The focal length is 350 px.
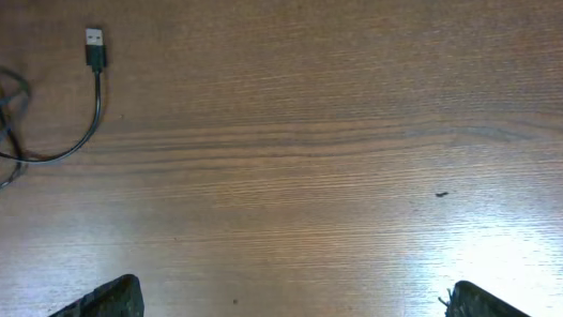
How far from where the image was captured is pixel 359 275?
1.027ft

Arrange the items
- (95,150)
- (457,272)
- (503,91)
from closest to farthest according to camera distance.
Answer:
(503,91), (457,272), (95,150)

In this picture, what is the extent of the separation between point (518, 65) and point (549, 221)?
5.24 inches

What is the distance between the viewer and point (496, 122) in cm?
26.9

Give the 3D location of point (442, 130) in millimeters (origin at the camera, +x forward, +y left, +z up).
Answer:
(276, -131, 23)

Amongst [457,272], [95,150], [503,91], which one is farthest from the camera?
[95,150]

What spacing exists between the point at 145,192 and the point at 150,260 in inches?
2.76

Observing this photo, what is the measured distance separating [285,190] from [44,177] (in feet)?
0.760

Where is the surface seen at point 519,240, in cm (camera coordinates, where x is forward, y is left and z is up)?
(28.5, -20.5, -7.0)

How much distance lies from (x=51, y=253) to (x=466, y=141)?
40.5cm

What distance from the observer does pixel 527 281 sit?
291 mm

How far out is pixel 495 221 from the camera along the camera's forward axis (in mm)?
285

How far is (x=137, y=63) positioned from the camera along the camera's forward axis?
0.304 m

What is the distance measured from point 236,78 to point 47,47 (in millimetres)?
169

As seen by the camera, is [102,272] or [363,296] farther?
[102,272]

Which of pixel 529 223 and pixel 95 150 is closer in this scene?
pixel 529 223

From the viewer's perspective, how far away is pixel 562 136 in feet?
0.864

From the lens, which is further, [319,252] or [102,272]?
[102,272]

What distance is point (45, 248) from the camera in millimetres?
357

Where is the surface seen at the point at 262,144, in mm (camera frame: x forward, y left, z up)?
(301, 15, 12)

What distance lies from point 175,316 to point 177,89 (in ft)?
0.738

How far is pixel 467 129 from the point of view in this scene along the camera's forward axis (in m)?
0.273

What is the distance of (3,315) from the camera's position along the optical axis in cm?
38.3
